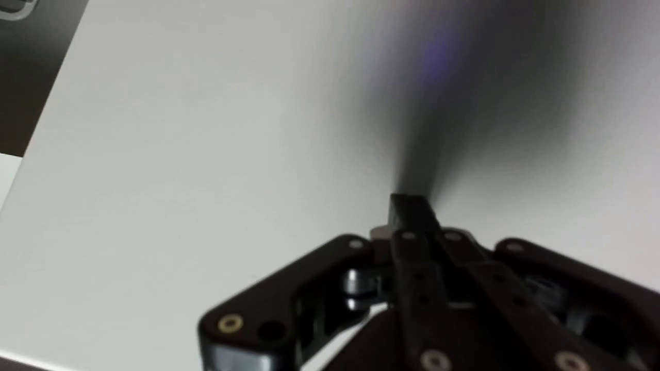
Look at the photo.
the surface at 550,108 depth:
18.3 centimeters
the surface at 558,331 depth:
7.6 centimeters
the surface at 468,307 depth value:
9.8 centimeters
